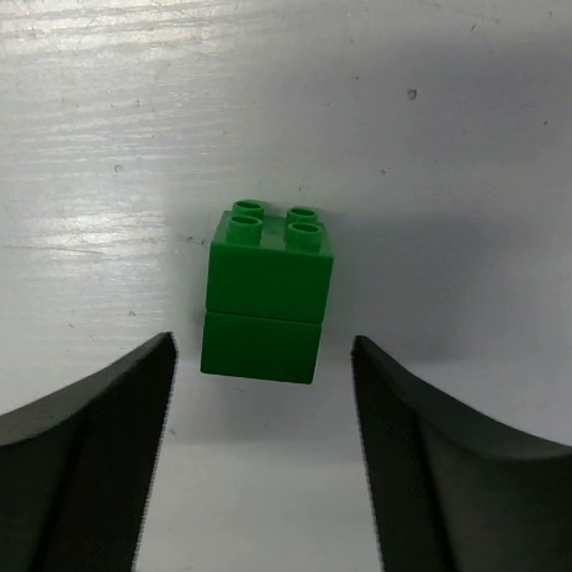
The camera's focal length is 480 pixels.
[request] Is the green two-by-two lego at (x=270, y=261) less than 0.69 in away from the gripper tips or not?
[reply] no
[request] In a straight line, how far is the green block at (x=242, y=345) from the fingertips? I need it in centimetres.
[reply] ~2.0 cm
